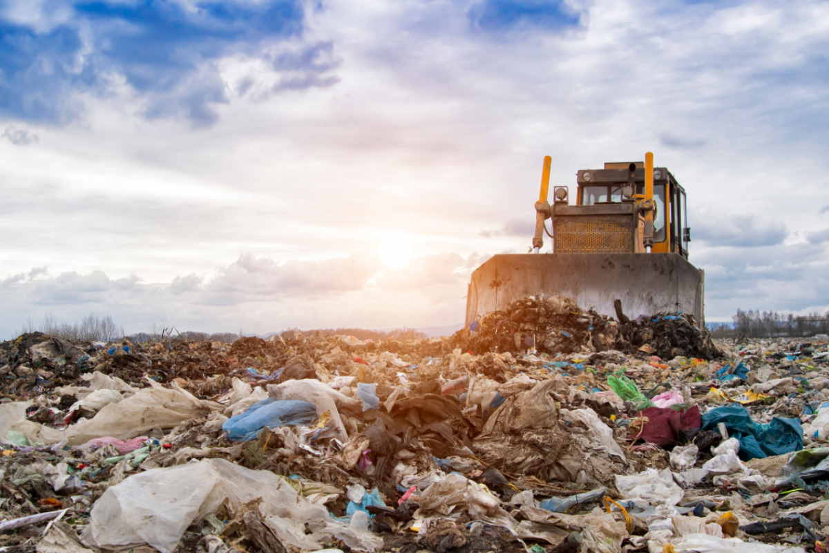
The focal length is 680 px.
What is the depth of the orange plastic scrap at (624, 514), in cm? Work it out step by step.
Opposite edges: (603, 496), (634, 526)
True size: about 23.0 cm
Size in pixels = sqrt((634 - 603)^2 + (526 - 496)^2) = 43 px
Depth = focal length * true size / size in pixels = 680 * 23.0 / 43 = 363.7 cm
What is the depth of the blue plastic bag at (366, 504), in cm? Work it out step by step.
Opposite edges: (346, 515), (381, 494)
True size: about 22.4 cm
Size in pixels = sqrt((381 - 346)^2 + (515 - 494)^2) = 41 px
Depth = focal length * true size / size in pixels = 680 * 22.4 / 41 = 371.5 cm
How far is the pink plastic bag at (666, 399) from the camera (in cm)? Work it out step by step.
Opposite edges: (652, 405), (683, 395)
True size: about 29.5 cm
Size in pixels = sqrt((683 - 652)^2 + (405 - 395)^2) = 33 px
Depth = focal length * true size / size in pixels = 680 * 29.5 / 33 = 607.9 cm
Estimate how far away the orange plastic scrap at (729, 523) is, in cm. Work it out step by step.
Opposite edges: (727, 510), (727, 536)
True size: about 12.9 cm
Size in pixels = 536 - 510 = 26 px
Depth = focal length * true size / size in pixels = 680 * 12.9 / 26 = 337.4 cm
